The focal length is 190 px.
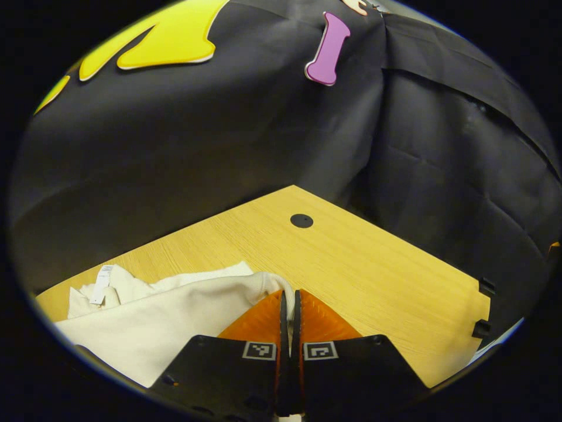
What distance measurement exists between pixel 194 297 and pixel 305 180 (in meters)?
0.45

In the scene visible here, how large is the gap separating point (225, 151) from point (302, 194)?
23.6 centimetres

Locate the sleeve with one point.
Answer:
[266,282]

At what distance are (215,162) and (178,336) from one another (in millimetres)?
297

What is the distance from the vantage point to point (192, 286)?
18.1cm

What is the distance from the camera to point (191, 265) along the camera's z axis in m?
0.25

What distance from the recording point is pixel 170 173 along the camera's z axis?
25.0 cm

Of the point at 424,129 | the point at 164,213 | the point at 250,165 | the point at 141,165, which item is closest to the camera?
the point at 141,165

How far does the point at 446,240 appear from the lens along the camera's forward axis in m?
0.54

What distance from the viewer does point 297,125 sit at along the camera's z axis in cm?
39.1

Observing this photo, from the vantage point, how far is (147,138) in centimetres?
19.3

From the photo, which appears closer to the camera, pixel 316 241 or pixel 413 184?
pixel 316 241

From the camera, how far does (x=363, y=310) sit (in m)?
0.20

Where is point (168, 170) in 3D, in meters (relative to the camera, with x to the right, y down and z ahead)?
(-0.173, -0.070, 0.246)

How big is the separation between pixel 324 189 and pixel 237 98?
1.482ft

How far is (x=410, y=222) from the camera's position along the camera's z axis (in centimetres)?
62.6

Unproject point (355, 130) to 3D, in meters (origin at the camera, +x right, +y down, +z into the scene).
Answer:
(0.256, -0.324, 0.565)

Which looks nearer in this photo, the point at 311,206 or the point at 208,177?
the point at 208,177
